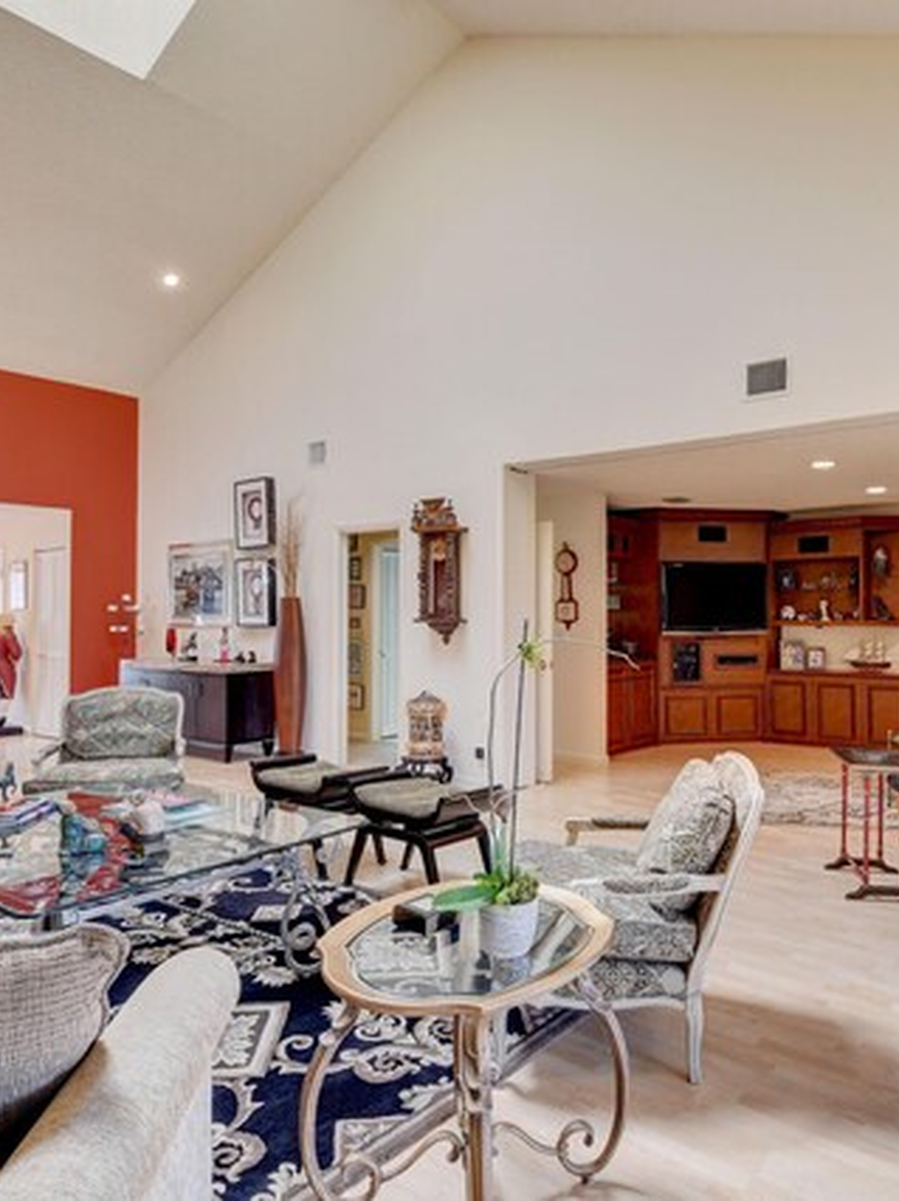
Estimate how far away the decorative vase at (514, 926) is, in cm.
183.5
